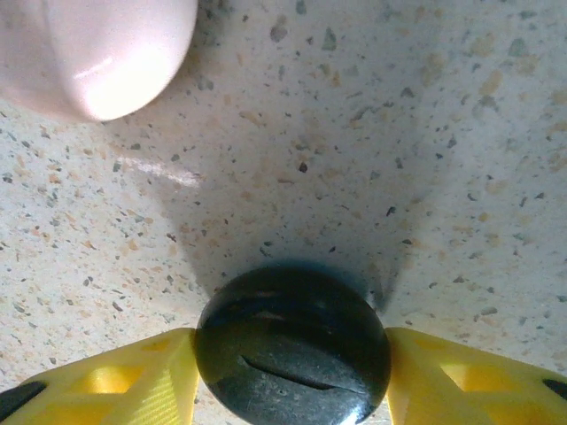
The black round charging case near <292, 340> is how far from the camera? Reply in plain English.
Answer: From where the picture was taken, the black round charging case near <292, 340> is about 7.5 cm away.
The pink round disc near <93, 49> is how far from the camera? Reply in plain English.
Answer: From where the picture was taken, the pink round disc near <93, 49> is about 5.3 cm away.
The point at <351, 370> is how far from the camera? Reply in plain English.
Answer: From where the picture was taken, the point at <351, 370> is about 7.5 cm away.
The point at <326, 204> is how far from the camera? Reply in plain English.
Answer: From where the picture was taken, the point at <326, 204> is about 8.0 cm away.
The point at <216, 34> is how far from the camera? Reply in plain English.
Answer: From where the picture was taken, the point at <216, 34> is about 6.8 cm away.
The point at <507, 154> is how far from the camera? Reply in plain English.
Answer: From where the picture was taken, the point at <507, 154> is about 6.8 cm away.
